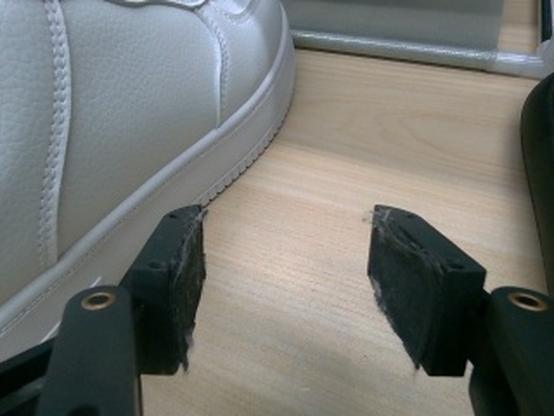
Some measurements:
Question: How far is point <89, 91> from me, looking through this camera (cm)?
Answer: Close to 10.1 cm.

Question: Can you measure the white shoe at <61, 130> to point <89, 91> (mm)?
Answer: Straight line: 15 mm.

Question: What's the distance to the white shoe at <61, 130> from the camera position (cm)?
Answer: Looks like 9.3 cm.

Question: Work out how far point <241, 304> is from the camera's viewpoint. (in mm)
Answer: 136 mm.

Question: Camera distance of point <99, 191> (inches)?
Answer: Its depth is about 4.3 in.

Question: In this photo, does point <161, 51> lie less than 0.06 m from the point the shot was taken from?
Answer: Nope

